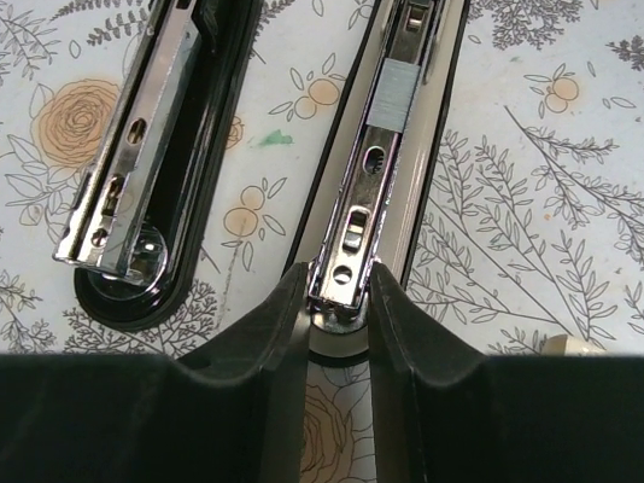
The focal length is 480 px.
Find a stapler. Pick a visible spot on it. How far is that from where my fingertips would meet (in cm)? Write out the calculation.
Where the fingertips would meet: pixel (339, 275), depth ≈ 14.9 cm
Stapler: pixel (133, 233), depth ≈ 15.2 cm
Forward = object depth − fingertip depth = 15.2 − 14.9 = 0.3 cm
Right of the fingertips ≈ -6.7 cm
Down from the fingertips ≈ -1.3 cm
Straight-line distance = √(forward² + right² + down²) = √(0.3² + (-6.7)² + (-1.3)²) = 6.8 cm
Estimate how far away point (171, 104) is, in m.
0.16
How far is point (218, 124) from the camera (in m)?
0.18
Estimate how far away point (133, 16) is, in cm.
20.3
